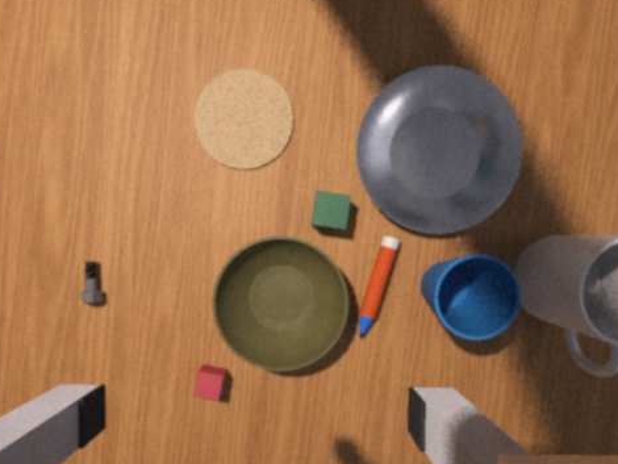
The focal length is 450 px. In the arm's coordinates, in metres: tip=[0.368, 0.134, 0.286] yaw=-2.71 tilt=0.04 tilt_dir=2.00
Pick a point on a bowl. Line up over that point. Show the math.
Bowl: pixel (280, 302)
Spot straight below the gripper: (286, 287)
Gap right in the picture ≈ -0.006 m
Gap up in the picture ≈ -0.016 m
Picture right, in the arm's axes = (cos(yaw), sin(yaw)) = (cos(-2.71), sin(-2.71)) = (-0.908, -0.418)
Picture up, in the arm's axes = (-sin(yaw), cos(yaw)) = (0.418, -0.908)
Move = gap right × picture right + gap up × picture up = -0.006 × (-0.908, -0.418) + (-0.016) × (0.418, -0.908) = (-0.001, 0.017) m
Target = tip + move = (0.368, 0.134) + (-0.001, 0.017) = (0.367, 0.151) m
Distance to move = √((-0.001)² + 0.017²) = 0.017 m
Already lined up (within 0.02 m)? 0.017 < 0.02, so yes
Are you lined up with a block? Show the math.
Block: pixel (330, 209)
Spot straight below the gripper: (286, 287)
Gap right in the picture ≈ 0.043 m
Gap up in the picture ≈ 0.079 m
Picture right, in the arm's axes = (cos(yaw), sin(yaw)) = (cos(-2.71), sin(-2.71)) = (-0.908, -0.418)
Picture up, in the arm's axes = (-sin(yaw), cos(yaw)) = (0.418, -0.908)
Move = gap right × picture right + gap up × picture up = 0.043 × (-0.908, -0.418) + 0.079 × (0.418, -0.908) = (-0.006, -0.090) m
Target = tip + move = (0.368, 0.134) + (-0.006, -0.090) = (0.362, 0.044) m
Distance to move = √((-0.006)² + (-0.090)²) = 0.090 m
Lined up (within 0.02 m)? 0.090 ≥ 0.02, so no
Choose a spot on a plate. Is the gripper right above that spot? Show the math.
Plate: pixel (439, 149)
Spot straight below the gripper: (286, 287)
Gap right in the picture ≈ 0.155 m
Gap up in the picture ≈ 0.142 m
Picture right, in the arm's axes = (cos(yaw), sin(yaw)) = (cos(-2.71), sin(-2.71)) = (-0.908, -0.418)
Picture up, in the arm's axes = (-sin(yaw), cos(yaw)) = (0.418, -0.908)
Move = gap right × picture right + gap up × picture up = 0.155 × (-0.908, -0.418) + 0.142 × (0.418, -0.908) = (-0.081, -0.194) m
Target = tip + move = (0.368, 0.134) + (-0.081, -0.194) = (0.287, -0.060) m
Distance to move = √((-0.081)² + (-0.194)²) = 0.210 m
Lined up (within 0.02 m)? 0.210 ≥ 0.02, so no
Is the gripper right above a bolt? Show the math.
Bolt: pixel (91, 284)
Spot straight below the gripper: (286, 287)
Gap right in the picture ≈ -0.197 m
Gap up in the picture ≈ 0.004 m
Picture right, in the arm's axes = (cos(yaw), sin(yaw)) = (cos(-2.71), sin(-2.71)) = (-0.908, -0.418)
Picture up, in the arm's axes = (-sin(yaw), cos(yaw)) = (0.418, -0.908)
Move = gap right × picture right + gap up × picture up = -0.197 × (-0.908, -0.418) + 0.004 × (0.418, -0.908) = (0.181, 0.079) m
Target = tip + move = (0.368, 0.134) + (0.181, 0.079) = (0.549, 0.213) m
Distance to move = √(0.181² + 0.079²) = 0.197 m
Lined up (within 0.02 m)? 0.197 ≥ 0.02, so no
